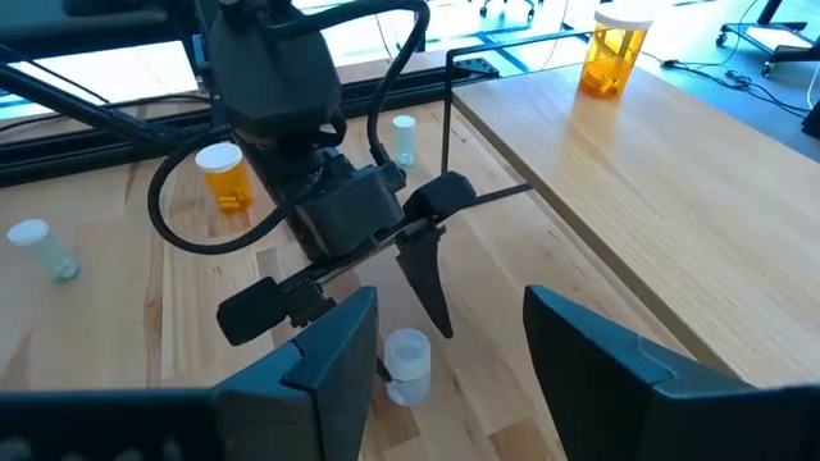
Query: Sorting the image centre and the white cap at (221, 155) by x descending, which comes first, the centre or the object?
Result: the centre
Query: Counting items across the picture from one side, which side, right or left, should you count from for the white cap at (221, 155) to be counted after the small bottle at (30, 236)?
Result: left
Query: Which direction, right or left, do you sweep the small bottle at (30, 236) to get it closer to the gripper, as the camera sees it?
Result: right
